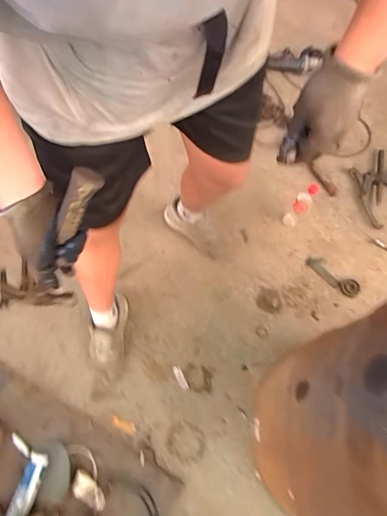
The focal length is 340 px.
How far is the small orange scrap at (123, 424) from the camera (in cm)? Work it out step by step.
Edges: (111, 420), (136, 431)
Actual span ~ 8.2 cm
Apparent span = sqrt((136 - 111)**2 + (431 - 420)**2) = 27 px
Distance = focal length * actual span / apparent span = 340 * 8.2 / 27 = 103.3 cm
